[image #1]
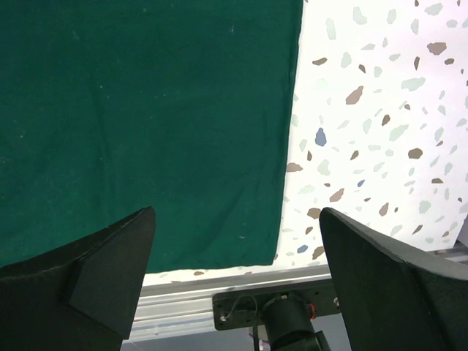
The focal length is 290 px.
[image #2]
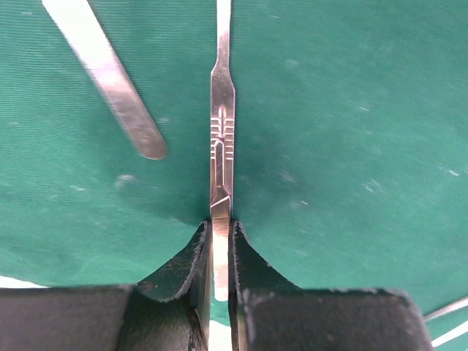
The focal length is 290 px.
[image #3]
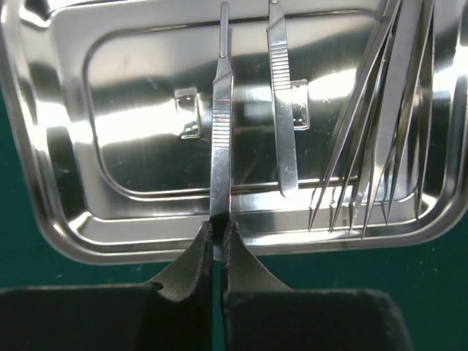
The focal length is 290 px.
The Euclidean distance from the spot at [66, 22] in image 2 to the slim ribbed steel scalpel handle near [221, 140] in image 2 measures 61mm.
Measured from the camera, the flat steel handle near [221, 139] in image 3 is 146mm away.
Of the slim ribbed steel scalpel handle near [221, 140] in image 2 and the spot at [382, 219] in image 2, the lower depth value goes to the slim ribbed steel scalpel handle near [221, 140] in image 2.
